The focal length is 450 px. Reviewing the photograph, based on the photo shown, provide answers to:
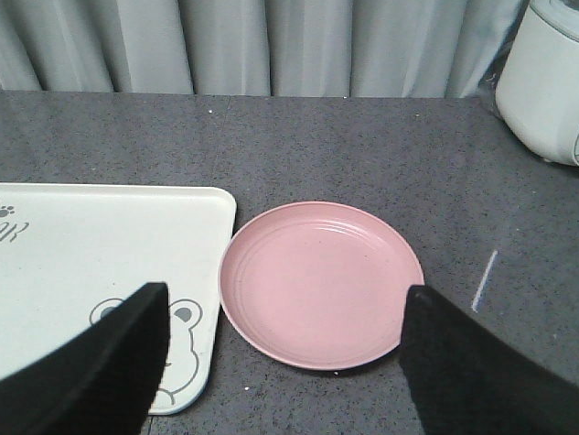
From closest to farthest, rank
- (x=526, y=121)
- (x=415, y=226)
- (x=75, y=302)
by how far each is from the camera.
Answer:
(x=75, y=302) < (x=415, y=226) < (x=526, y=121)

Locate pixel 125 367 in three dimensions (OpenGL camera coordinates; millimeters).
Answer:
(-33, -30, -92)

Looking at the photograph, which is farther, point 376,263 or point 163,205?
point 163,205

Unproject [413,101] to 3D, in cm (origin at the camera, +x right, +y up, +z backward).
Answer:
(20.1, 18.8, -73.2)

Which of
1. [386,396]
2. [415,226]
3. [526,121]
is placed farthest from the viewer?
[526,121]

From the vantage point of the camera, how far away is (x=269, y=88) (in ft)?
2.409

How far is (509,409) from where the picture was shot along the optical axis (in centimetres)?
7.2

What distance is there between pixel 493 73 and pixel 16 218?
67.9 cm

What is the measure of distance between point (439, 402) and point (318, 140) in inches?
22.41

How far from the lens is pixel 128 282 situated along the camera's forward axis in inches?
18.14

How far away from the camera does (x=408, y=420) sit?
0.371 m

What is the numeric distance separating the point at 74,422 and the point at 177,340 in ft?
1.181

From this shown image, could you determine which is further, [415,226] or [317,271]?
[415,226]

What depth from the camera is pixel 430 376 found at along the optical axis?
0.105 meters

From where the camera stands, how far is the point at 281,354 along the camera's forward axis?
0.389 metres

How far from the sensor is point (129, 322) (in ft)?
0.306

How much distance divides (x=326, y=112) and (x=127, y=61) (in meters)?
0.322

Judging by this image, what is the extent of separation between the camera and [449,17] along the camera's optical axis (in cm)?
64.9

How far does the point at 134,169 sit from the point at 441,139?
43.0 centimetres

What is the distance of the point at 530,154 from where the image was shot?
2.058ft

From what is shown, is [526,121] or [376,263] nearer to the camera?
[376,263]

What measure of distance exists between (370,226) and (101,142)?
401mm

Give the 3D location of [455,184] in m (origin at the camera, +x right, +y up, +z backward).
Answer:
(0.213, 0.042, -0.581)
